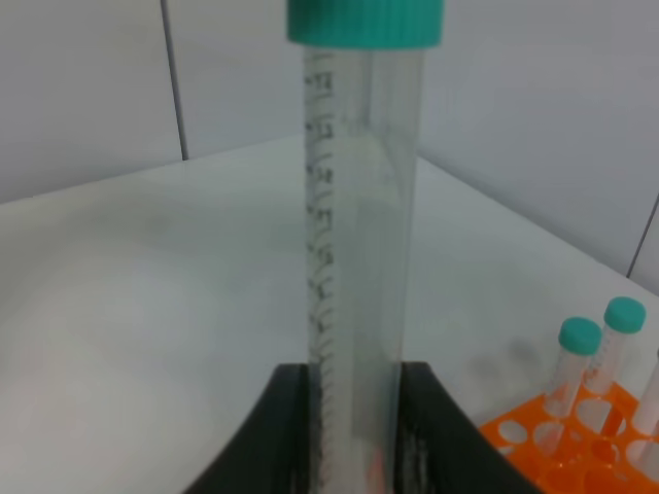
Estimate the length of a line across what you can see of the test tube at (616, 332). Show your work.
True span ≈ 6.4 cm
Edges: (588, 389), (633, 299)
Apparent span = √((633 - 588)² + (389 - 299)²) = 101 px
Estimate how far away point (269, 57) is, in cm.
70.5
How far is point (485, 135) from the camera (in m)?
0.673
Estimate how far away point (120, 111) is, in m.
0.647
